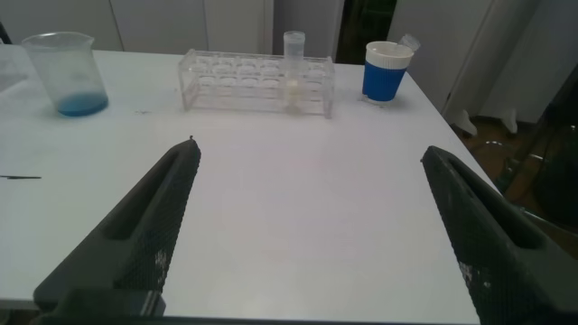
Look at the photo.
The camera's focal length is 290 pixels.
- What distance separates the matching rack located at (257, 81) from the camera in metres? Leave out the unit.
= 0.466
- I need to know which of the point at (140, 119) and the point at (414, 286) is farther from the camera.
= point at (140, 119)
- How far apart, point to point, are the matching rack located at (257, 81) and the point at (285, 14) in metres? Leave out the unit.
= 0.890
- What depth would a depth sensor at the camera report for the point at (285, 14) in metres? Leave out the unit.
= 1.207
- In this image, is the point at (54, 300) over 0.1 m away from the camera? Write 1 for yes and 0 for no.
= 0
